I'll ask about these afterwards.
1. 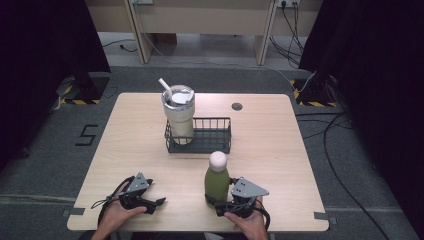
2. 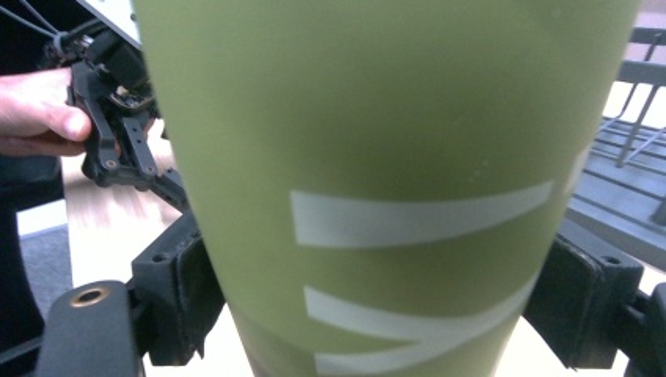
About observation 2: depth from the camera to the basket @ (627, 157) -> Approximately 9.2 inches
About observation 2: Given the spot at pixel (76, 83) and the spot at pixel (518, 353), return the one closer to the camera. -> The spot at pixel (518, 353)
